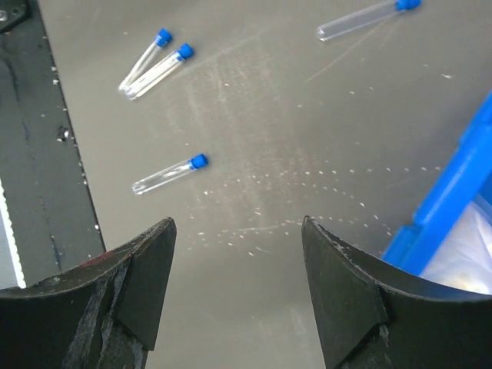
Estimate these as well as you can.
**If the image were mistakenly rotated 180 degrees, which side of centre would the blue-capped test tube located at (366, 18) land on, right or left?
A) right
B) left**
B) left

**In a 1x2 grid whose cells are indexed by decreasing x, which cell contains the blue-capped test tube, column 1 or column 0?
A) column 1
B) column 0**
B) column 0

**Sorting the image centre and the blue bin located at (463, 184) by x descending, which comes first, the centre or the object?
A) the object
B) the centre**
A) the object

